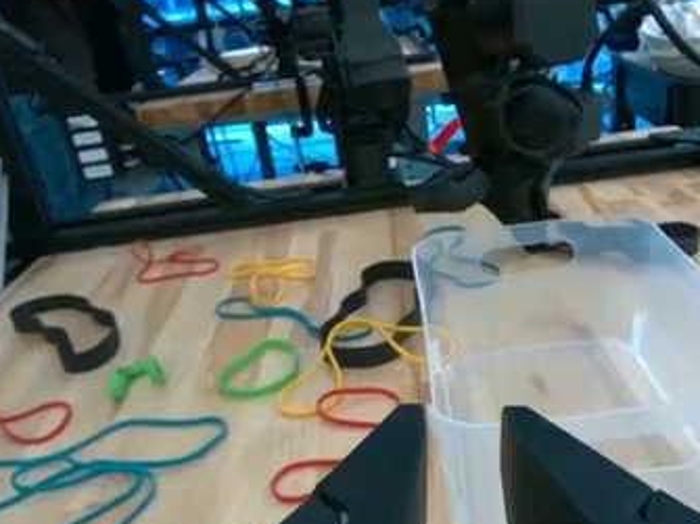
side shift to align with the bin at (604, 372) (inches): 4 right
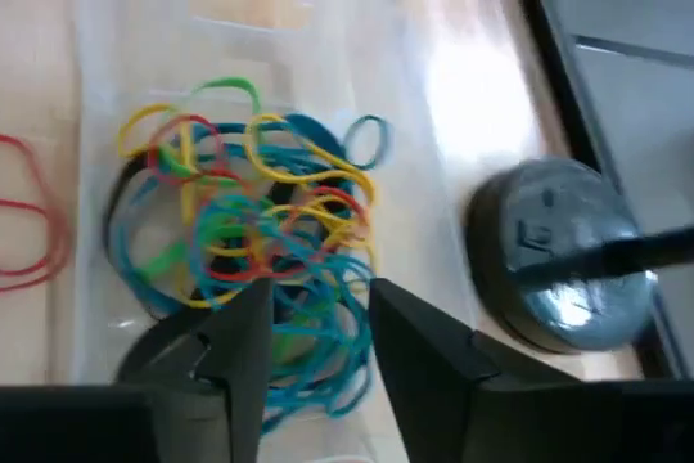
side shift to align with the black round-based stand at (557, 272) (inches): 6 right
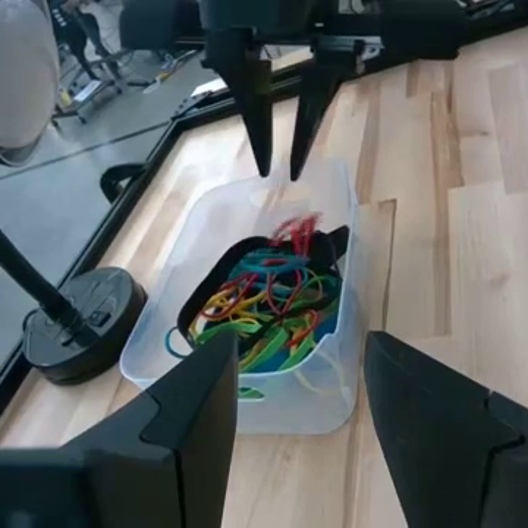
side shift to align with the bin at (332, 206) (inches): 2 right
